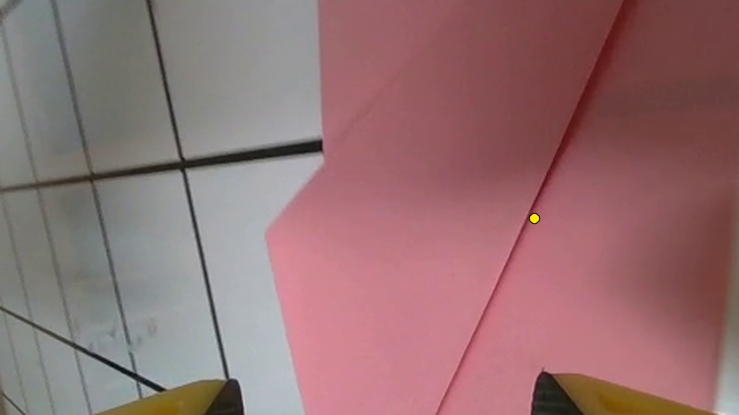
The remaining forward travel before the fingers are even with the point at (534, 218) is 35 mm.
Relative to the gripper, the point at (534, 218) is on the right.
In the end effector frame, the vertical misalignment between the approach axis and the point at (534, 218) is 12 mm up.
